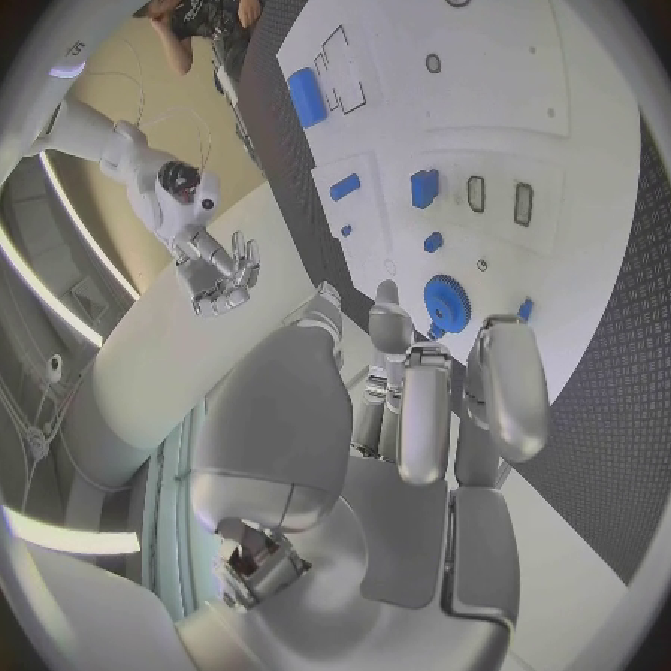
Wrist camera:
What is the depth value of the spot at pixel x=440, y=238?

It's roughly 173 millimeters from the lens.

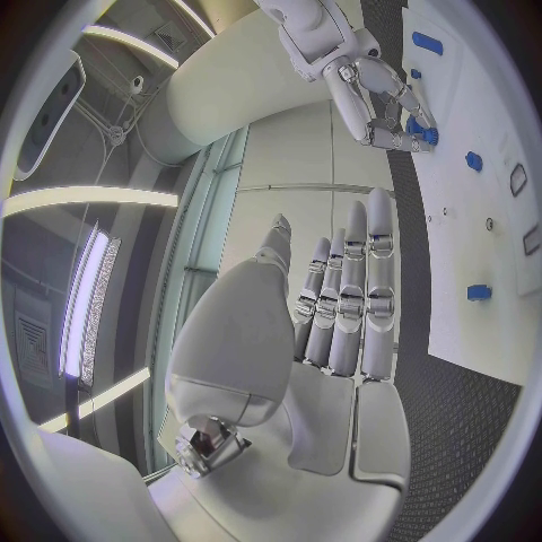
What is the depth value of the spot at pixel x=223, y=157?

It's roughly 1863 millimeters from the lens.

